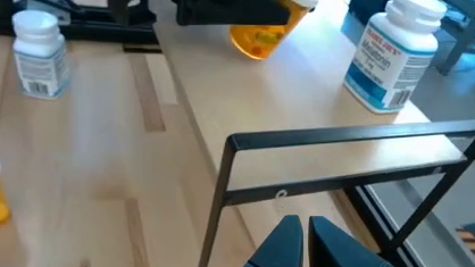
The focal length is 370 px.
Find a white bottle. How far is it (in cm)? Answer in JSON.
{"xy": [399, 44], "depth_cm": 25.7}
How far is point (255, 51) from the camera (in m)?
0.29
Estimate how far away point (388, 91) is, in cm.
27.7
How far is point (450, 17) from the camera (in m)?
3.40
